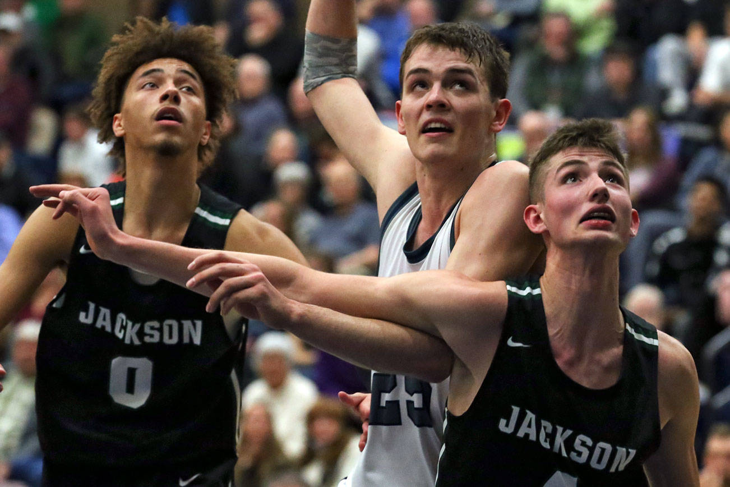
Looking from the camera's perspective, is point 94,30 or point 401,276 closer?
point 401,276

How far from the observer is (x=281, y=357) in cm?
945

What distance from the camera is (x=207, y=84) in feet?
19.0

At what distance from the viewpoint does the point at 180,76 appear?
5562 millimetres

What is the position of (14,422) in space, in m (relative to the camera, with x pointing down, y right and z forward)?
(1.40, -2.74, 9.42)

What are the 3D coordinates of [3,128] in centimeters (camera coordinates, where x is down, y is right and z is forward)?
(-125, -393, 1312)

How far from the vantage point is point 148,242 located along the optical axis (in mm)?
4262

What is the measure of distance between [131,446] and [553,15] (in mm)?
8908

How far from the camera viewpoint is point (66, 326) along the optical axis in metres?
5.22

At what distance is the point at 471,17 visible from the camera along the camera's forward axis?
14.6 m

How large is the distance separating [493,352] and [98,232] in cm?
145

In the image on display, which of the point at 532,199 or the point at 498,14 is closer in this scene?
the point at 532,199

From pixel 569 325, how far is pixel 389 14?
33.9ft

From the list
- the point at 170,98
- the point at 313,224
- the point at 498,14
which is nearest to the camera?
the point at 170,98

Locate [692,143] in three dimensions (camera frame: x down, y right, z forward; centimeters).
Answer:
(-97, 315, 1162)

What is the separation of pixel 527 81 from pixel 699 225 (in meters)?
3.46

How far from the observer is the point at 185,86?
5.55 metres

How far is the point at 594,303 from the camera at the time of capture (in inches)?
165

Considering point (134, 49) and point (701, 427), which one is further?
point (701, 427)

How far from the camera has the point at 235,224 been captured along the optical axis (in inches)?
209

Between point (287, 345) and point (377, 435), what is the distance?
4.90 metres

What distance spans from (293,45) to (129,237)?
9594mm

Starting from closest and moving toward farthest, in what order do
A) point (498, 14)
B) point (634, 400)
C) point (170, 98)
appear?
point (634, 400), point (170, 98), point (498, 14)
